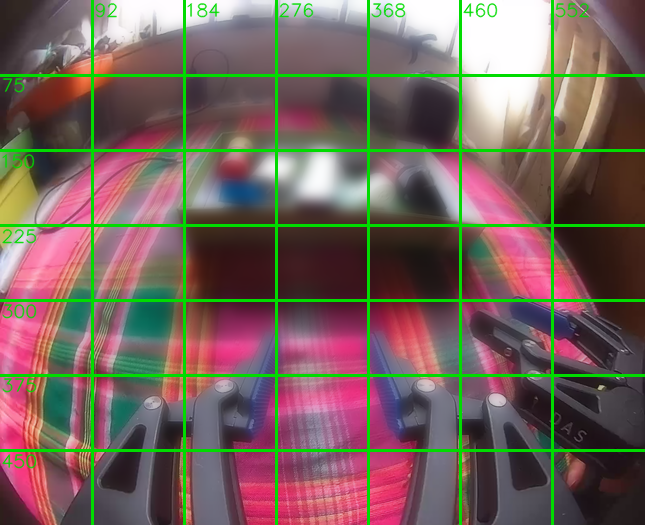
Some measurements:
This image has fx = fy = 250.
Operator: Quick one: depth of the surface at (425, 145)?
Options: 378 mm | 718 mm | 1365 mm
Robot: 378 mm
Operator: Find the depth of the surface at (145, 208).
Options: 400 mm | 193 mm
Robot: 193 mm
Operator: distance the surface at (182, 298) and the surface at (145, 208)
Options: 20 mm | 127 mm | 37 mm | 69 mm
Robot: 127 mm
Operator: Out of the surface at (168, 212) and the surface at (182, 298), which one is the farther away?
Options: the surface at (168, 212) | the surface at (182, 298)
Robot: the surface at (168, 212)
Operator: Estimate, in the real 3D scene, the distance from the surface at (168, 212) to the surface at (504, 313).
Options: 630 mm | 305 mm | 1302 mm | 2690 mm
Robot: 305 mm
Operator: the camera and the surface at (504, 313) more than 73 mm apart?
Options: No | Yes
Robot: Yes
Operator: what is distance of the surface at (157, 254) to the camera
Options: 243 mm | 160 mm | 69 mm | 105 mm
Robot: 160 mm
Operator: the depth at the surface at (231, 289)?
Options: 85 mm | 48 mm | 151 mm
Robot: 151 mm
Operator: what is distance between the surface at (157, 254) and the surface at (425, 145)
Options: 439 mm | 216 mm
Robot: 439 mm
